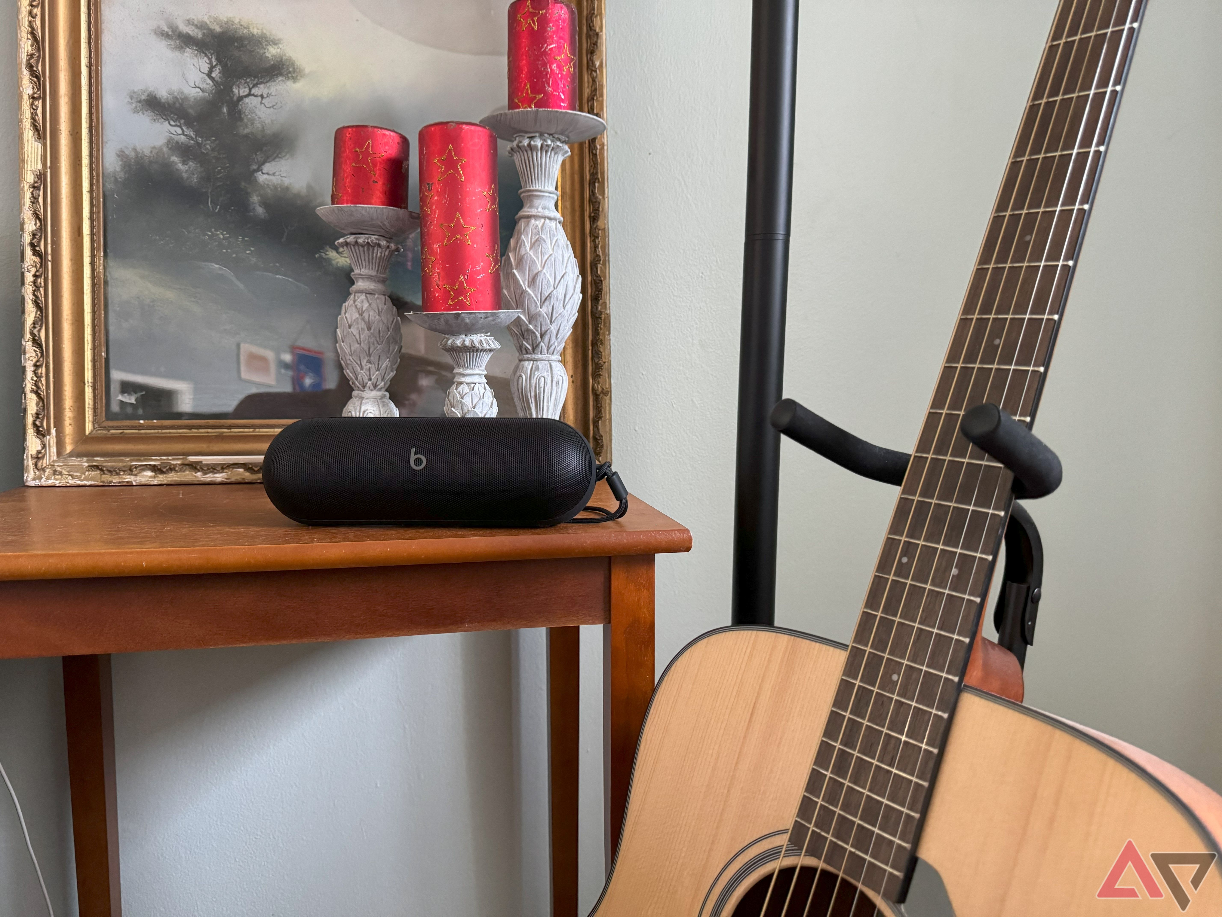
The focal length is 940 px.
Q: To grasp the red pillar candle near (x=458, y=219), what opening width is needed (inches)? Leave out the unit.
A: 2.3
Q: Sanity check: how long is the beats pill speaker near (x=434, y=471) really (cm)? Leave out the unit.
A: 22.3
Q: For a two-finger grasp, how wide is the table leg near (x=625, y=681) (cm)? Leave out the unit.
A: 3.2
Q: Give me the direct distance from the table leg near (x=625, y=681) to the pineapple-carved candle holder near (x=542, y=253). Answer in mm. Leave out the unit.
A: 331
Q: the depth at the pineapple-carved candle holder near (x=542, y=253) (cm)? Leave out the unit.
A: 72.8
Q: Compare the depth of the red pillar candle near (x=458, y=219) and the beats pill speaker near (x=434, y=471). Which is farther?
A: red pillar candle
